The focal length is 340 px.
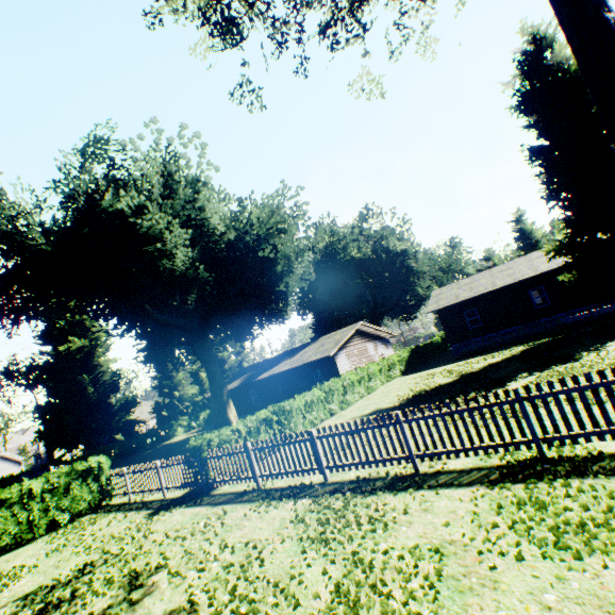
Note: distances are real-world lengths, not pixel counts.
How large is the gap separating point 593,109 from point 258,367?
3589 cm

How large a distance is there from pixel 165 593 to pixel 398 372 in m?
25.1

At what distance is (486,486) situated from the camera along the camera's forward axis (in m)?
6.18

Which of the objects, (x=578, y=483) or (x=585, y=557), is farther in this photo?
(x=578, y=483)

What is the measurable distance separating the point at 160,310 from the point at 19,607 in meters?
27.7

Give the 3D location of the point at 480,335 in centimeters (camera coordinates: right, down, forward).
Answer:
(1482, 246, 2982)

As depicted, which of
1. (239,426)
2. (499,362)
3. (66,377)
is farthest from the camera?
(66,377)

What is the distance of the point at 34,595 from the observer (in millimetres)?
7394

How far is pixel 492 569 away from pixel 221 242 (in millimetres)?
28647

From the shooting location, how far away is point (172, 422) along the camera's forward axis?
41.8 m

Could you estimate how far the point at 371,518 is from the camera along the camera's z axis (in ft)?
20.5

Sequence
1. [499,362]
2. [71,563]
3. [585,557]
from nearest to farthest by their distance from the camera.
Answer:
[585,557], [71,563], [499,362]

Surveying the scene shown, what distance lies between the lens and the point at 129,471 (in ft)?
46.0

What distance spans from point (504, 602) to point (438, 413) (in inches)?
163

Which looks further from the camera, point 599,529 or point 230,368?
point 230,368

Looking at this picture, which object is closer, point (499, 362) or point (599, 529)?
point (599, 529)

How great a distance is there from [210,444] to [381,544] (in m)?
8.24

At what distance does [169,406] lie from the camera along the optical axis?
147ft

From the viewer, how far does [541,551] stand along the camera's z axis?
4.10 meters

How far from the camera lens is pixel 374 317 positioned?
52.2m

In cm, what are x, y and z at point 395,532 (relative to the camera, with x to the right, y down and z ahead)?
(144, 372, 559)

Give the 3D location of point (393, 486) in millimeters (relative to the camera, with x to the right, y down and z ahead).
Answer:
(1829, 3866, 7302)

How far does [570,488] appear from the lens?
5346mm
